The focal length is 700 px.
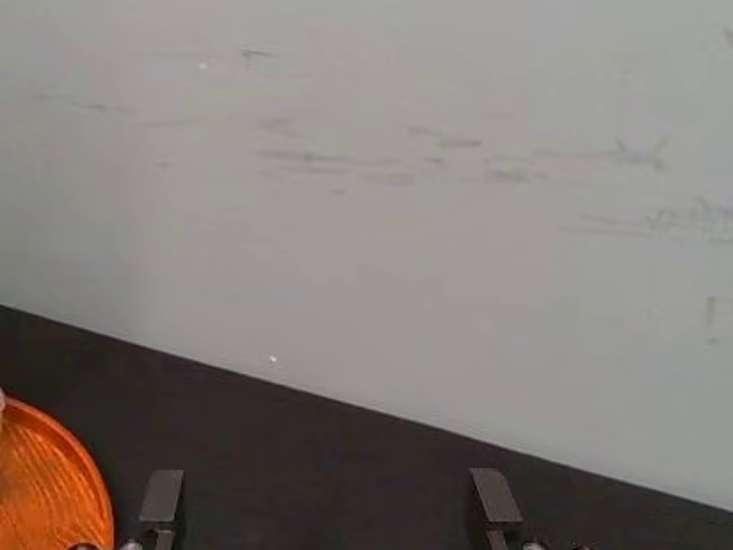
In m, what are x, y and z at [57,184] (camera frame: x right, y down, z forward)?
(-0.235, -0.069, 0.515)

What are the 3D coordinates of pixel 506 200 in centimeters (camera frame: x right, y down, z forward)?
(7.7, -4.1, 39.8)

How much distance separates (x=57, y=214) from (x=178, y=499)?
42.0 centimetres

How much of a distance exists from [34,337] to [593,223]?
415 millimetres

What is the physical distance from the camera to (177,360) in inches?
20.09

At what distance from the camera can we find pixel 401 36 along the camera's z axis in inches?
15.30

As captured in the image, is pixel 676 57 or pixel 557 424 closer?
pixel 676 57

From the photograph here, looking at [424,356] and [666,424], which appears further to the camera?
[424,356]

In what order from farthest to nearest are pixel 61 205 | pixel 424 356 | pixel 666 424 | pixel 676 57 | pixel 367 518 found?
pixel 61 205
pixel 424 356
pixel 666 424
pixel 367 518
pixel 676 57

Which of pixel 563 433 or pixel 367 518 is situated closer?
pixel 367 518

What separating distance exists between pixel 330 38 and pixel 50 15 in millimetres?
212

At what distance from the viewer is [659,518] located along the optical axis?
39.2 centimetres

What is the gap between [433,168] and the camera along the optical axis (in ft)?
1.334

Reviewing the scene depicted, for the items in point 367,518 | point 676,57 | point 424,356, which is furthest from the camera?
point 424,356

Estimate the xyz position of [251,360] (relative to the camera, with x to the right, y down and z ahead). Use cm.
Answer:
(-8.3, 6.2, 50.1)

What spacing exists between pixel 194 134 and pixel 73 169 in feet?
0.377

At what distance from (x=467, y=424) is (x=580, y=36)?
0.780ft

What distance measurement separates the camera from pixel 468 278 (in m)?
0.421

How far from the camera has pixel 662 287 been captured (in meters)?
0.384

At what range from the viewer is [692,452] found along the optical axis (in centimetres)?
40.8

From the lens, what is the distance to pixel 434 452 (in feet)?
1.416

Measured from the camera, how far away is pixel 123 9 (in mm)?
445

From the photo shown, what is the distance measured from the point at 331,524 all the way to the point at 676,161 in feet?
0.834
